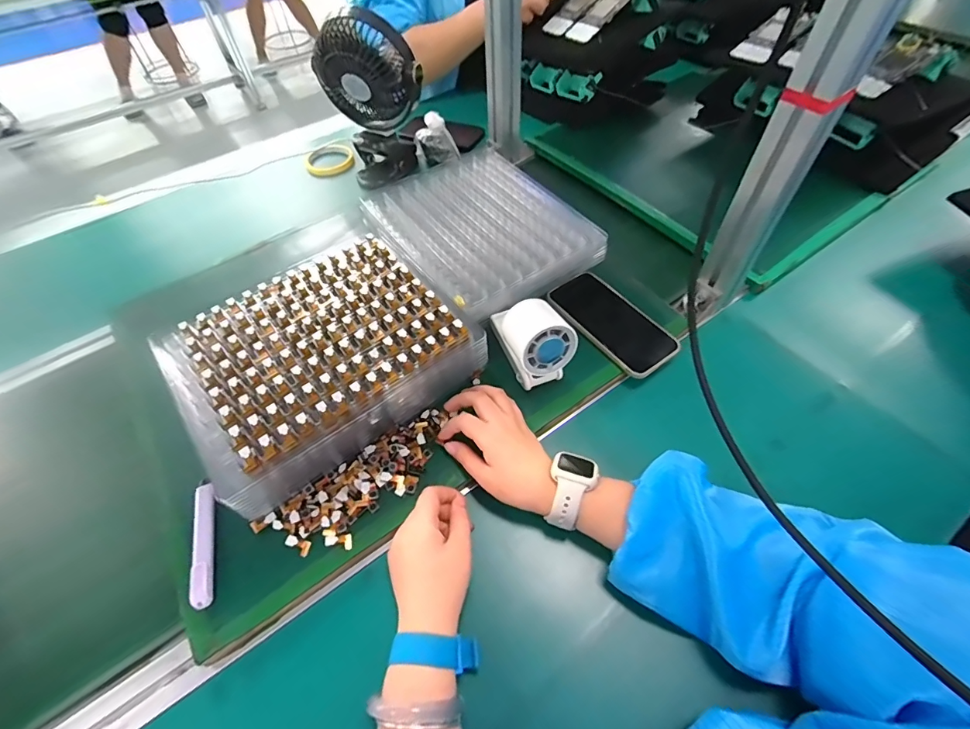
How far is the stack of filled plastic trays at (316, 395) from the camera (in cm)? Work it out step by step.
Edge pixels: (208, 481), (479, 326)
Physical span ≈ 33.9 cm
Span in the image = √((479 - 208)² + (481 - 326)²) = 312 px
Focal length ≈ 440 px
Depth = focal length · physical span / span in the image = 440 · 33.9 / 312 = 47.8 cm
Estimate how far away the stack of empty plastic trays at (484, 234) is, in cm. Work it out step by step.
Edge pixels: (361, 201), (606, 253)
Physical span ≈ 35.5 cm
Span in the image = √((606 - 361)² + (253 - 201)²) = 250 px
Depth = focal length · physical span / span in the image = 440 · 35.5 / 250 = 62.5 cm
